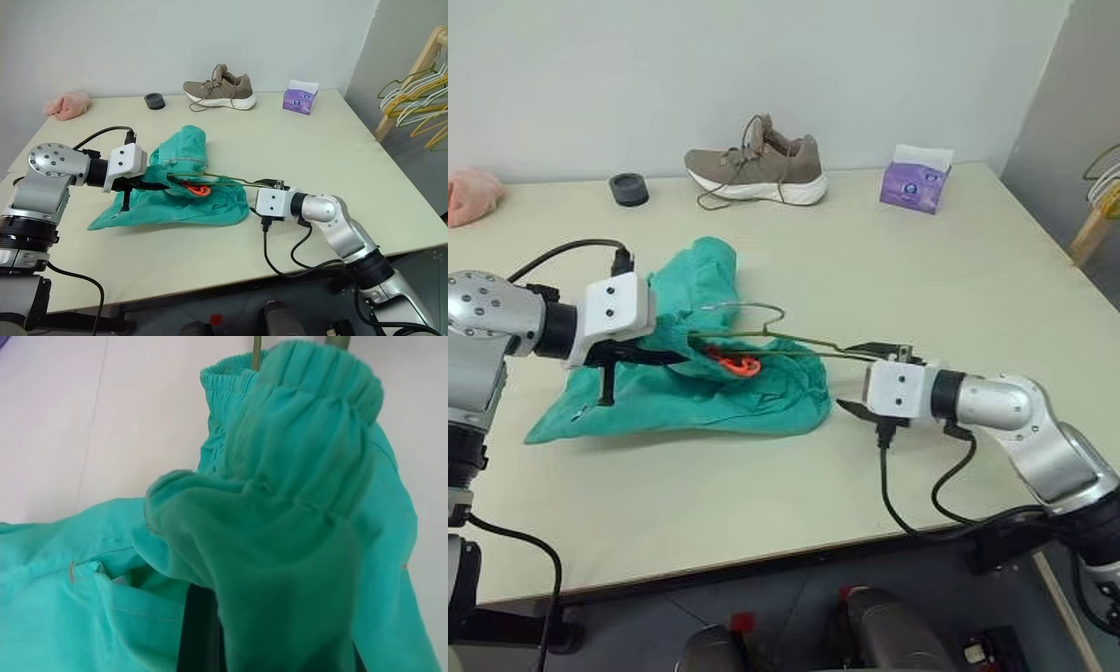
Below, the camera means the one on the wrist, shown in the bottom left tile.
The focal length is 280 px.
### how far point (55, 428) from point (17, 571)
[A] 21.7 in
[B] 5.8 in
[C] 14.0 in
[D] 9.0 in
D

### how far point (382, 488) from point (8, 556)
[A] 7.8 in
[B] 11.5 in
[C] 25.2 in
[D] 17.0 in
A

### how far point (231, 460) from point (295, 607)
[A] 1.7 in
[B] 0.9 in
A

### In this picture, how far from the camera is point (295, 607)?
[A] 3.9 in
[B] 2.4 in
B

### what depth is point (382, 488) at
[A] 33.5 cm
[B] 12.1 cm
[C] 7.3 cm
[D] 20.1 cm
B

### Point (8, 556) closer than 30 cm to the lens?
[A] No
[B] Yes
B

